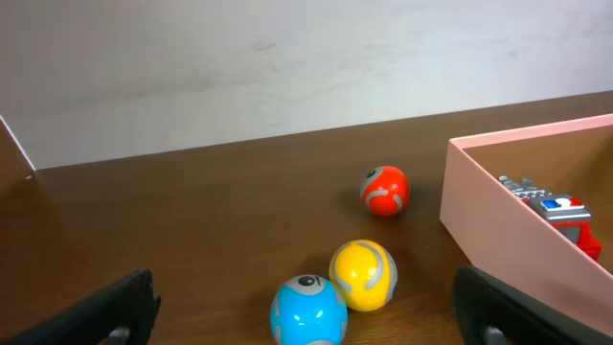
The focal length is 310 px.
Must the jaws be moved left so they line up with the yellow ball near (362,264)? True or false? False
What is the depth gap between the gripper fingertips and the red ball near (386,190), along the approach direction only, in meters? 0.234 m
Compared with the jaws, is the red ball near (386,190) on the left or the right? Right
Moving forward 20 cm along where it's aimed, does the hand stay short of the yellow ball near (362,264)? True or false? False
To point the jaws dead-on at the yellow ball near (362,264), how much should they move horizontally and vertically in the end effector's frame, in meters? Right: 0.044 m; down: 0.104 m
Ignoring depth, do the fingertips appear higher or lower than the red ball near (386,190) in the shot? Lower
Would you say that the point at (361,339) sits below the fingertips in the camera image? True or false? True
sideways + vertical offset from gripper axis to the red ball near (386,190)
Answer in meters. Right: 0.088 m; down: 0.098 m
